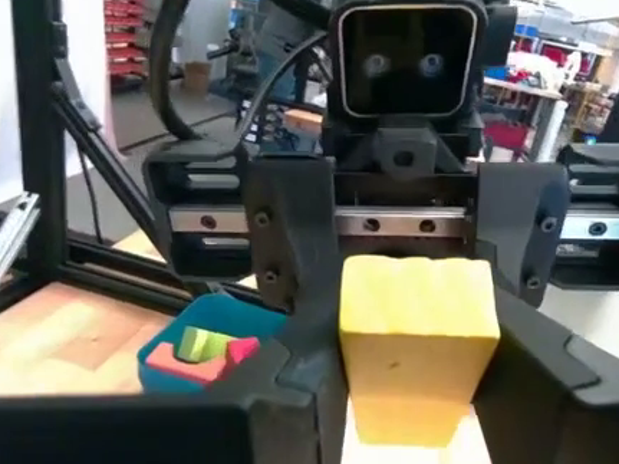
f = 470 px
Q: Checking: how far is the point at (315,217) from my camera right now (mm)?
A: 148 mm
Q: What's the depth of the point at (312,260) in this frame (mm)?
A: 146 mm
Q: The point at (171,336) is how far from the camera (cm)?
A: 44.1 cm
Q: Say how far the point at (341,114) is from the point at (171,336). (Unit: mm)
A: 334 mm
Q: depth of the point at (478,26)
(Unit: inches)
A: 5.5 in
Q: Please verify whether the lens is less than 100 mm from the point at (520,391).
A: yes
